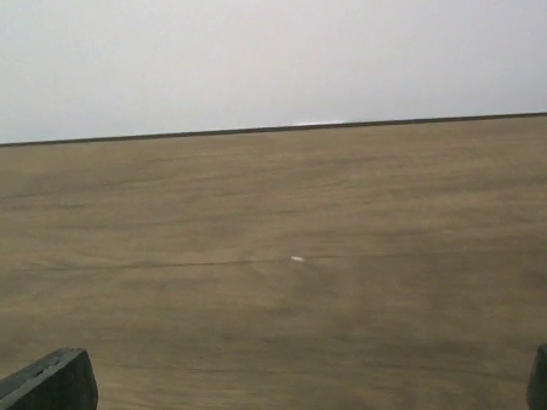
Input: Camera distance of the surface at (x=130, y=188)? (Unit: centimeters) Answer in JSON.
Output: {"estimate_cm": 40.0}
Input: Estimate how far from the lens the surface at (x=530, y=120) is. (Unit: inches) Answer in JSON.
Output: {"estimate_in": 15.8}
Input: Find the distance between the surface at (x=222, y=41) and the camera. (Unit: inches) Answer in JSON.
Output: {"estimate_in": 17.0}
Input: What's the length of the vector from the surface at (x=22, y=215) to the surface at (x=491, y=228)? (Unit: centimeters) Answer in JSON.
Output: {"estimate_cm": 35.9}
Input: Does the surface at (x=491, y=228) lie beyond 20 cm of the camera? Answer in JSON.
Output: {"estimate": true}
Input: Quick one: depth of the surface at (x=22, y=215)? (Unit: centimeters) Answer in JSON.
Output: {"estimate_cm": 39.1}
